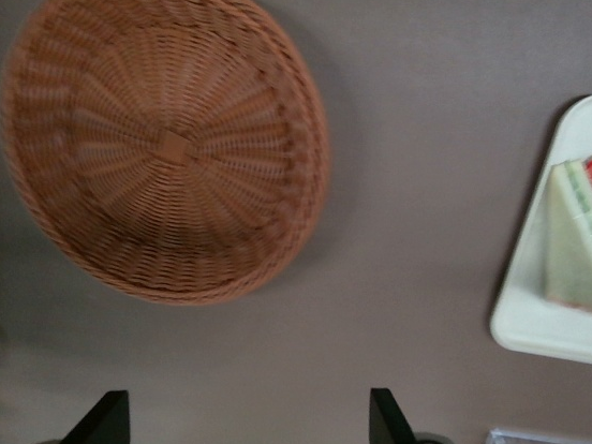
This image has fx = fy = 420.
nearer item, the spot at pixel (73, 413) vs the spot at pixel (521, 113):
the spot at pixel (521, 113)
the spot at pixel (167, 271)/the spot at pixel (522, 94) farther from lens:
the spot at pixel (167, 271)
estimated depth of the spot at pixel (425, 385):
0.474 m
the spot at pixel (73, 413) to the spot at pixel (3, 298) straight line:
0.176 m
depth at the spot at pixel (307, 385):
0.493 m
